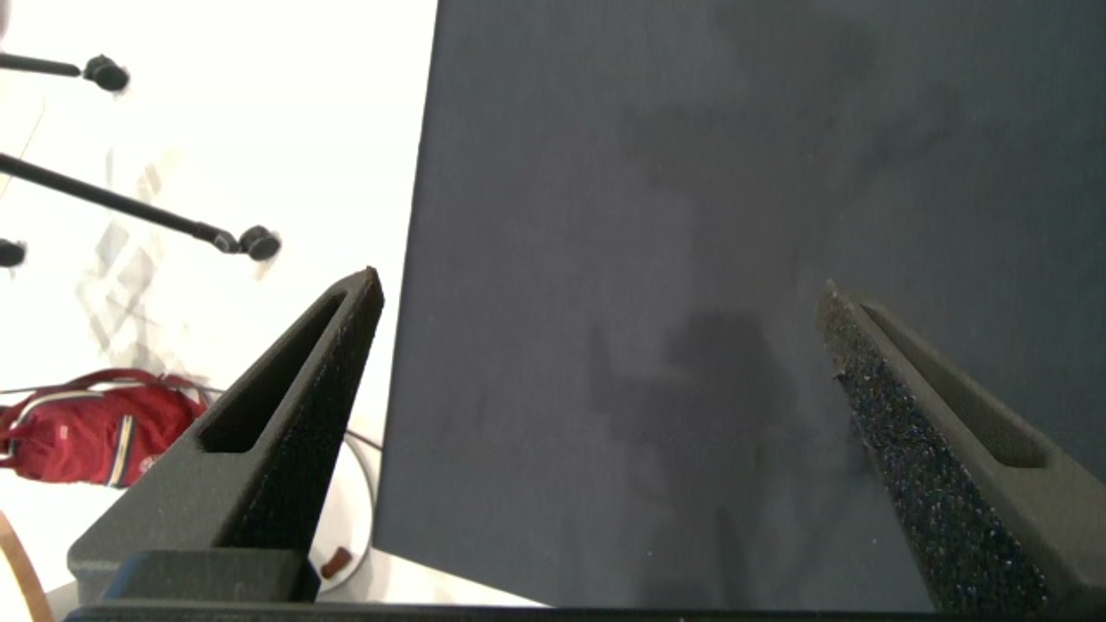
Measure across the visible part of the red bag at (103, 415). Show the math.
True size ~ 30.3 cm
Opposite edges: (103, 370), (103, 484)
Apparent size = 484 - 370 = 114 px
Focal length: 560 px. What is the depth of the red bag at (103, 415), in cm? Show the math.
Depth = focal length * true size / apparent size = 560 * 30.3 / 114 = 148.8 cm
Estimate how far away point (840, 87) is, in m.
0.352
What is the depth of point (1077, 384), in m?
0.318
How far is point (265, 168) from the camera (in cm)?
141.6
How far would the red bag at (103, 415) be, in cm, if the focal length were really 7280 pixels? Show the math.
Depth = focal length * true size / apparent size = 7280 * 30.3 / 114 = 1934.9 cm
